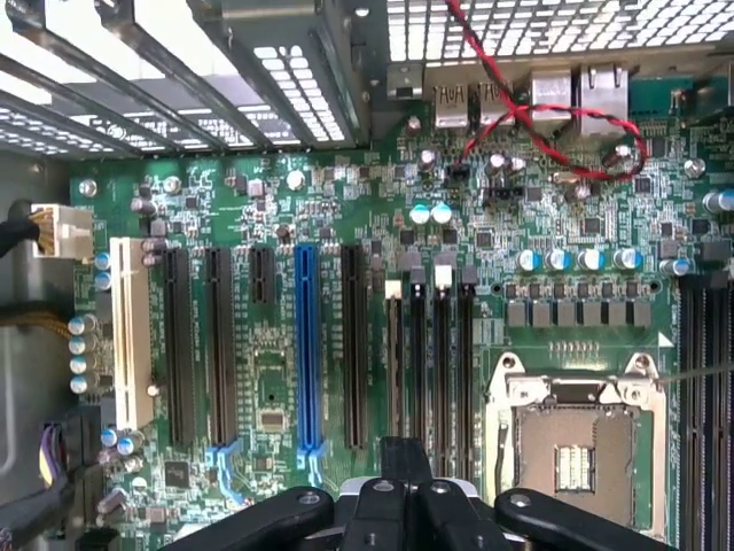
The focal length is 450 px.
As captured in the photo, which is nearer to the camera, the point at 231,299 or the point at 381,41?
the point at 381,41

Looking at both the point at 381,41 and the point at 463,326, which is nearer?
the point at 381,41

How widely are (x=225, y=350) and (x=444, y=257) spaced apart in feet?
0.348

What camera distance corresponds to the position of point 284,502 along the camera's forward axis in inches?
3.56

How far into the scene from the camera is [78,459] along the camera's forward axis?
20.2 cm

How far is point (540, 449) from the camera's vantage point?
198mm

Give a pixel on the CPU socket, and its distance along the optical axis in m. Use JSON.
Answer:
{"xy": [574, 448], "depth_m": 0.197}

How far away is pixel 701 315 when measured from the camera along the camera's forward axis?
0.187 meters

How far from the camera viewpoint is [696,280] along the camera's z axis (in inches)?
7.09

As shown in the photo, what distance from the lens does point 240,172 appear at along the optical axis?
0.207 metres

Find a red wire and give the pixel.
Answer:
[555, 154]

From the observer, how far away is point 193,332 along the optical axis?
0.693ft

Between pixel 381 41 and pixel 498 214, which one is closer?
pixel 381 41

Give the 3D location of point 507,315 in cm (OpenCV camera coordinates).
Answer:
(6.1, 1.5, 19.4)

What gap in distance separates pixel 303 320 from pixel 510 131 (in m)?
0.122

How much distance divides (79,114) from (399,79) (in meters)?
0.115

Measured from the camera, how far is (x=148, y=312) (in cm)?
21.1

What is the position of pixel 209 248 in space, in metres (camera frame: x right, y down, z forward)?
(-0.069, -0.014, 0.199)

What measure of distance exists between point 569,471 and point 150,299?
8.11 inches
